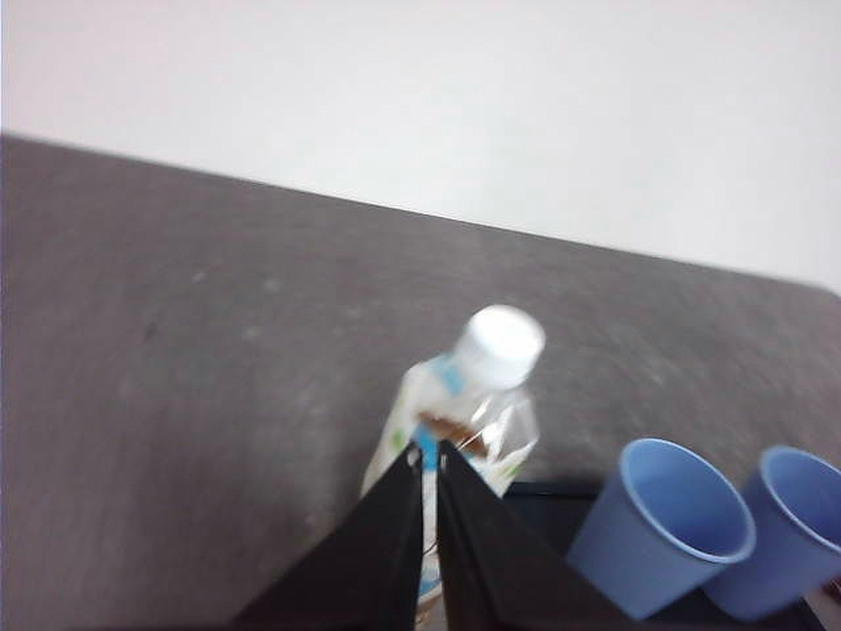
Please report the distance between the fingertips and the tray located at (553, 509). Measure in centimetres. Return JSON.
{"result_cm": 36.7}

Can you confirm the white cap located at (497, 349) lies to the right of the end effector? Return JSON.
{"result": true}

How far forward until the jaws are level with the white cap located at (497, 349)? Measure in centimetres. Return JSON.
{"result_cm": 10.5}

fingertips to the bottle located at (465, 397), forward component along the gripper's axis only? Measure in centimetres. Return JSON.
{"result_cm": 11.0}

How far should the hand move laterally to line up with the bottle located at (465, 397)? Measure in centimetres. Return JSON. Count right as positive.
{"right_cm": 1.3}

